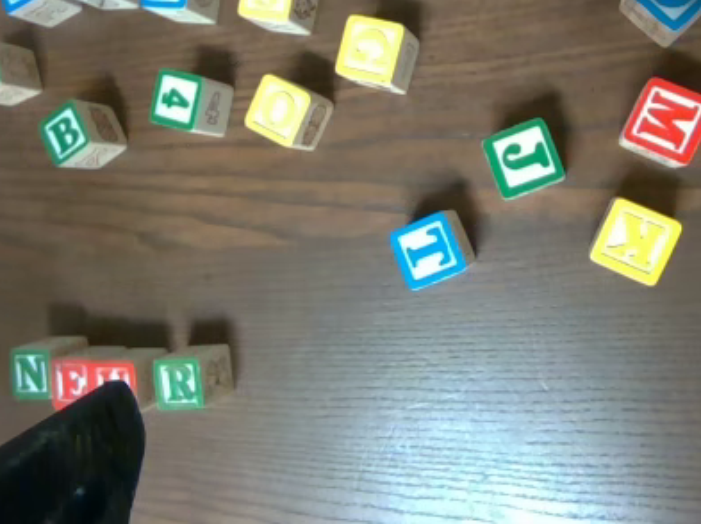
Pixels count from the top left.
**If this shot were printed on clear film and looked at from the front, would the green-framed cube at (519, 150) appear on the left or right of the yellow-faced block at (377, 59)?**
right

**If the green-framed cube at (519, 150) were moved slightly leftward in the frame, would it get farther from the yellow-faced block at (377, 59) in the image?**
no

